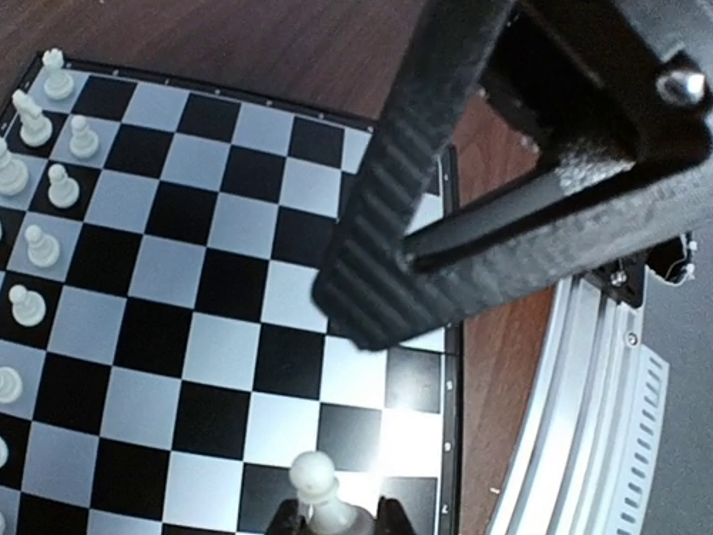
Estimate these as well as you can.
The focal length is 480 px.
Prompt: Along the viewing direction, how far away is the white pawn at (317, 480)? (Unit: millimeters) A rough figure will do.
Response: 80

Prompt: Along the viewing direction, how far away is the spot at (273, 136)? (Unit: millimeters) A rough figure will do.
Response: 260

Prompt: Along the viewing direction, how far away is the spot at (70, 328)? (Unit: millimeters) A rough figure will do.
Response: 185

Prompt: Along the viewing direction, how far away is the spot at (496, 464)? (Unit: millimeters) A rough figure will do.
Response: 247

Prompt: Along the viewing direction, how far away is the board at (223, 287)? (Unit: millimeters) A rough figure will do.
Response: 217

Prompt: Along the viewing direction, how far away is the spot at (39, 358)? (Unit: millimeters) A rough figure will do.
Response: 175

